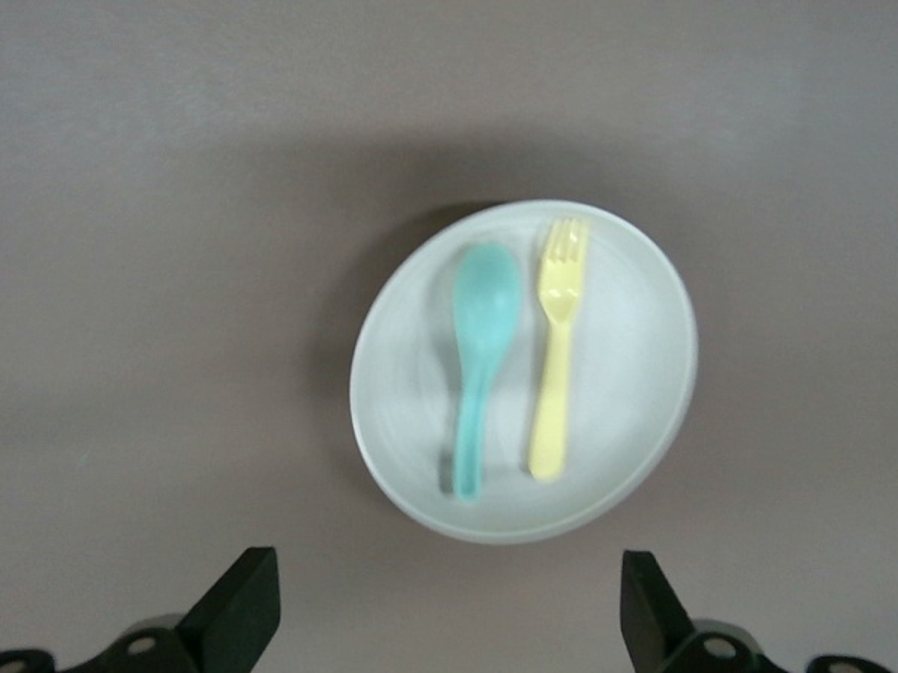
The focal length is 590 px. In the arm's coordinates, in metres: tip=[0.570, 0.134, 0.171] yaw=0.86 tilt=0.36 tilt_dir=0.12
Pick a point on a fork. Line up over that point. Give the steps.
Fork: pixel (563, 256)
Where the gripper would land: (384, 390)
Gap right in the picture ≈ 0.101 m
Gap up in the picture ≈ 0.066 m
Picture right, in the arm's axes = (cos(yaw), sin(yaw)) = (cos(0.86), sin(0.86)) = (0.652, 0.758)
Picture up, in the arm's axes = (-sin(yaw), cos(yaw)) = (-0.758, 0.652)
Move = gap right × picture right + gap up × picture up = 0.101 × (0.652, 0.758) + 0.066 × (-0.758, 0.652) = (0.016, 0.120) m
Target = tip + move = (0.570, 0.134) + (0.016, 0.120) = (0.586, 0.254) m
Distance to move = √(0.016² + 0.120²) = 0.121 m
Lined up before moving (within 0.02 m)? 0.121 ≥ 0.02, so no
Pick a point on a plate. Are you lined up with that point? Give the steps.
Plate: pixel (637, 339)
Where the gripper would land: (384, 390)
Gap right in the picture ≈ 0.151 m
Gap up in the picture ≈ 0.013 m
Picture right, in the arm's axes = (cos(yaw), sin(yaw)) = (cos(0.86), sin(0.86)) = (0.652, 0.758)
Picture up, in the arm's axes = (-sin(yaw), cos(yaw)) = (-0.758, 0.652)
Move = gap right × picture right + gap up × picture up = 0.151 × (0.652, 0.758) + 0.013 × (-0.758, 0.652) = (0.089, 0.123) m
Target = tip + move = (0.570, 0.134) + (0.089, 0.123) = (0.659, 0.257) m
Distance to move = √(0.089² + 0.123²) = 0.152 m
Lined up (within 0.02 m)? 0.152 ≥ 0.02, so no
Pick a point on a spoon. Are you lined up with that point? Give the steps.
Spoon: pixel (489, 277)
Where the gripper would land: (384, 390)
Gap right in the picture ≈ 0.057 m
Gap up in the picture ≈ 0.058 m
Picture right, in the arm's axes = (cos(yaw), sin(yaw)) = (cos(0.86), sin(0.86)) = (0.652, 0.758)
Picture up, in the arm's axes = (-sin(yaw), cos(yaw)) = (-0.758, 0.652)
Move = gap right × picture right + gap up × picture up = 0.057 × (0.652, 0.758) + 0.058 × (-0.758, 0.652) = (-0.007, 0.081) m
Target = tip + move = (0.570, 0.134) + (-0.007, 0.081) = (0.563, 0.215) m
Distance to move = √((-0.007)² + 0.081²) = 0.081 m
Lined up (within 0.02 m)? 0.081 ≥ 0.02, so no
